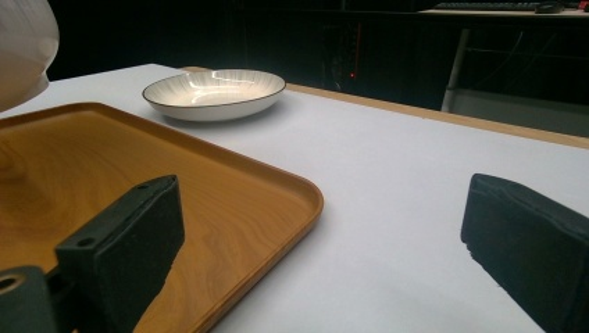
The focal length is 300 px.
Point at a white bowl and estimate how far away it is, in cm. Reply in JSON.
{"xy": [216, 95], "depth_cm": 44.4}
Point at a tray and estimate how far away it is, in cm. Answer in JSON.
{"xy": [82, 149], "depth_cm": 29.3}
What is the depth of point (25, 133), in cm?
32.3
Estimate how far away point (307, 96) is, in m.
0.453
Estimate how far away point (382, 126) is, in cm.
35.0
